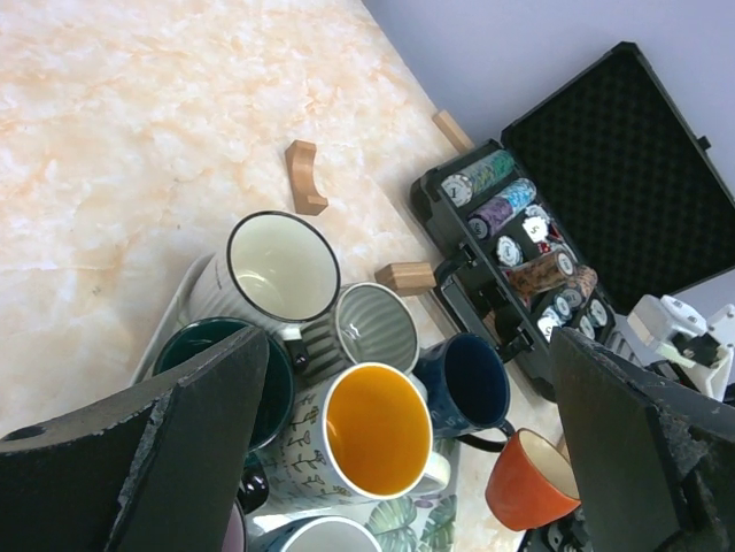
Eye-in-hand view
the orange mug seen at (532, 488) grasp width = 7 cm.
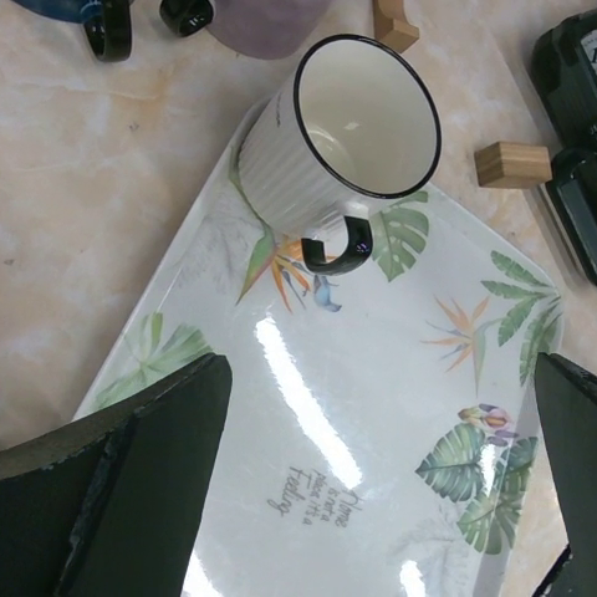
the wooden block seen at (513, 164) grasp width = 4 cm.
